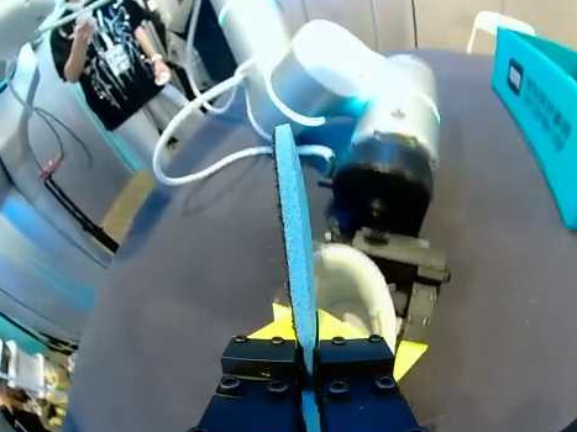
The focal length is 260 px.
Camera distance of the insole @ (294, 222)? -> 3.8 inches.
How far do you reckon the point at (104, 283) is from the insole @ (294, 222)? -> 15.5 inches.
Which is closer to where the photo was taken from, the point at (104, 283) or the point at (414, 4)? -> The point at (104, 283).
Are the camera and the point at (161, 96) separated by more than 20 inches? -> Yes.
Find the difference in distance from the camera, the point at (253, 37) versus the point at (429, 237). -> 2.5 inches.
Depth estimate for the point at (501, 254), please. -> 7.8 inches.
